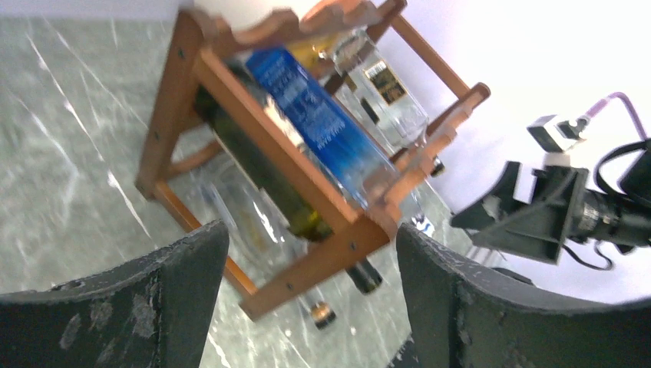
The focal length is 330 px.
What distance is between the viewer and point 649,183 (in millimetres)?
336

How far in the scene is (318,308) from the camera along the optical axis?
1.360ft

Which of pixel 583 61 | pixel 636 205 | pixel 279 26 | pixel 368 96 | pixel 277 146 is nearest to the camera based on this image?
pixel 277 146

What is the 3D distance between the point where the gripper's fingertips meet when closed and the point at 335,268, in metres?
0.150

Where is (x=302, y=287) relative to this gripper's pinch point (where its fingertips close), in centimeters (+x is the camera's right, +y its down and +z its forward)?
(-1.5, 8.2, 17.7)

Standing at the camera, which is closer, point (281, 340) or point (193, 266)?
point (193, 266)

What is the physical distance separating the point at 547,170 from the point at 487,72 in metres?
0.399

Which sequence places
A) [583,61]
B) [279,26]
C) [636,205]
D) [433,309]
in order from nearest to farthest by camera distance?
[433,309]
[279,26]
[636,205]
[583,61]

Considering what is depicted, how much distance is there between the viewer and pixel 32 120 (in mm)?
397

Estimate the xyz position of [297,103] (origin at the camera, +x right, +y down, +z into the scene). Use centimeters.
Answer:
(-3.2, -9.7, 39.3)

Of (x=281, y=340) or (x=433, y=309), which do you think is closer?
(x=433, y=309)

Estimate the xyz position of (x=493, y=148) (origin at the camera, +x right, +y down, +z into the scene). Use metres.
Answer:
(0.380, -0.085, 0.743)

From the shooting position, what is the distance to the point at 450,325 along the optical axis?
0.084m

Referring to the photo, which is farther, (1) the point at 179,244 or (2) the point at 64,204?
(2) the point at 64,204

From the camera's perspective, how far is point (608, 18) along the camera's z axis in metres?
0.559

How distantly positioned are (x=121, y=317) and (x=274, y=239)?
15.65 inches

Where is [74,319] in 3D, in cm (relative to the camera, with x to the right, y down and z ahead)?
(-4.4, 2.3, 5.7)

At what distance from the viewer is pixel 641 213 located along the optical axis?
35.2 cm

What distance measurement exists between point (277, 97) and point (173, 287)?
33.0cm

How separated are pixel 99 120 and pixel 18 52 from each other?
130 mm

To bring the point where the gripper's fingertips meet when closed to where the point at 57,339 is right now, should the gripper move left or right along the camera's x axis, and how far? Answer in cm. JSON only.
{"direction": "left", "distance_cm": 3.8}

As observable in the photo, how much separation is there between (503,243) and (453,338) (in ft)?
1.024

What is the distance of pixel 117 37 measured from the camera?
1.718 feet

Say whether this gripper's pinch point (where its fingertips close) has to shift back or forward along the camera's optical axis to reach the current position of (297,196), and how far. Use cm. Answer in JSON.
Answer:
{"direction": "forward", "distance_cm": 17.9}

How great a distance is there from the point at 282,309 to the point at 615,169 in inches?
26.05

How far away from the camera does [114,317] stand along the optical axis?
68 mm

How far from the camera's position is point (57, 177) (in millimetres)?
381
